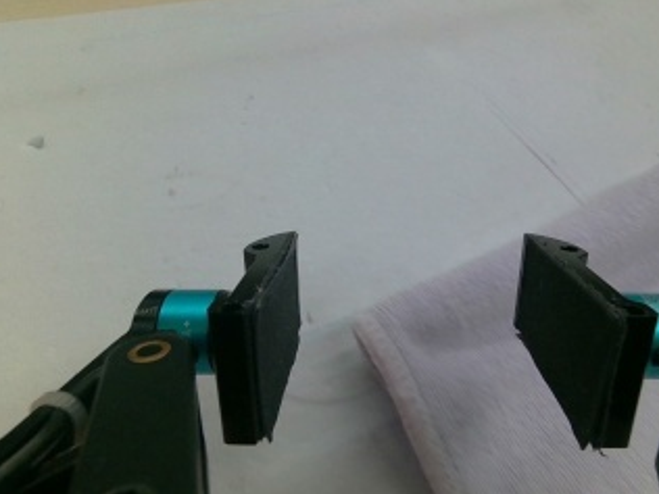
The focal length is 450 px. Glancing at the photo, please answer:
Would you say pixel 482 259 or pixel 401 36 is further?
pixel 401 36

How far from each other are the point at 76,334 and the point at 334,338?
0.07 m

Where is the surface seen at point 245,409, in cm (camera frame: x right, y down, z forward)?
(-1.3, 2.6, 7.3)

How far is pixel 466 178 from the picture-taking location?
0.18 meters

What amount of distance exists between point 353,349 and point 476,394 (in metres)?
0.04

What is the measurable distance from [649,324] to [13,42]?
0.26 metres

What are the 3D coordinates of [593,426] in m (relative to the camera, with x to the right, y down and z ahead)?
(0.043, 0.029, 0.069)

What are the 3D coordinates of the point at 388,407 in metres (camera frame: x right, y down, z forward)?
(0.017, 0.045, 0.125)

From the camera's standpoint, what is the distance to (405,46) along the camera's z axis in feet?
0.78

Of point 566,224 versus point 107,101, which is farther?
point 107,101

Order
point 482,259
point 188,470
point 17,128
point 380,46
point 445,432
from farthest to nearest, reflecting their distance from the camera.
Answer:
point 380,46
point 17,128
point 482,259
point 445,432
point 188,470

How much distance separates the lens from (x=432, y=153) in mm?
189

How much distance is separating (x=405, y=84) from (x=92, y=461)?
0.21 metres

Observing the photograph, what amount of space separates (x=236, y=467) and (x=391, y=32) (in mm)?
225

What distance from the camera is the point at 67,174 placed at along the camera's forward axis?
16.9 cm

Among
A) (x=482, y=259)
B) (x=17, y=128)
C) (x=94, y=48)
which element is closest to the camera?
(x=482, y=259)

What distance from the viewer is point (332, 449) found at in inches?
4.64

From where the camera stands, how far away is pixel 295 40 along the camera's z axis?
0.766 ft

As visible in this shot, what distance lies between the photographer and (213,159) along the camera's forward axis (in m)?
0.18

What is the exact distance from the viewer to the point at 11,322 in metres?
0.13

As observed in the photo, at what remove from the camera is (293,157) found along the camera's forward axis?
18.2 centimetres

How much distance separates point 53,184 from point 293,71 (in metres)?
0.11
